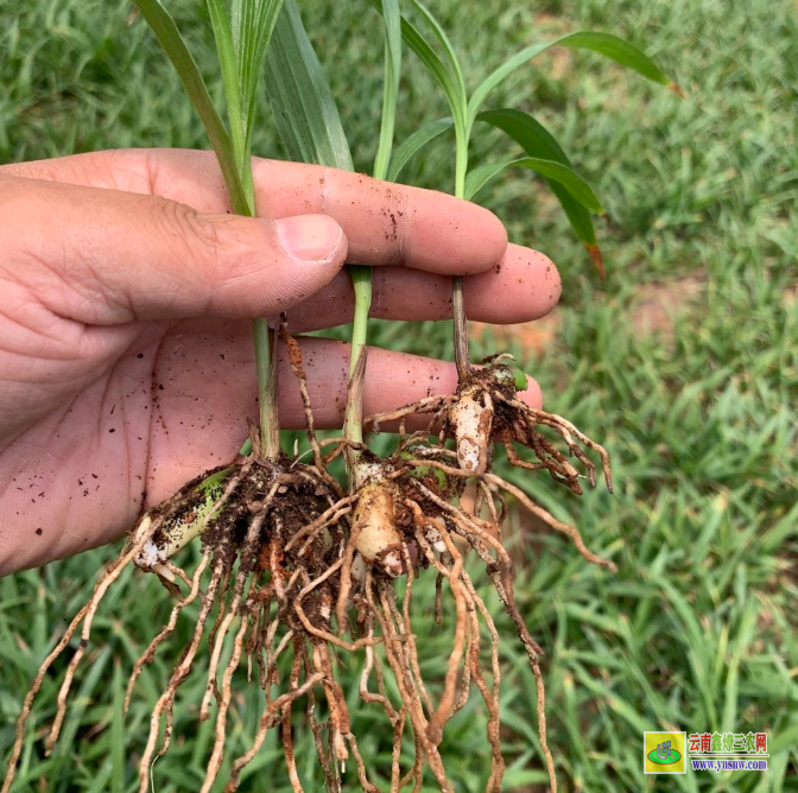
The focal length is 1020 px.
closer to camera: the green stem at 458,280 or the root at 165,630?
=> root
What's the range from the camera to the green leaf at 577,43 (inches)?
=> 10.2
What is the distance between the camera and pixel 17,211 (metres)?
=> 0.199
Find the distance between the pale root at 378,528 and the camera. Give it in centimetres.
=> 21.2
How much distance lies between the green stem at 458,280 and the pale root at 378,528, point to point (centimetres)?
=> 7.4
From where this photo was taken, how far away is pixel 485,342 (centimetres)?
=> 33.5
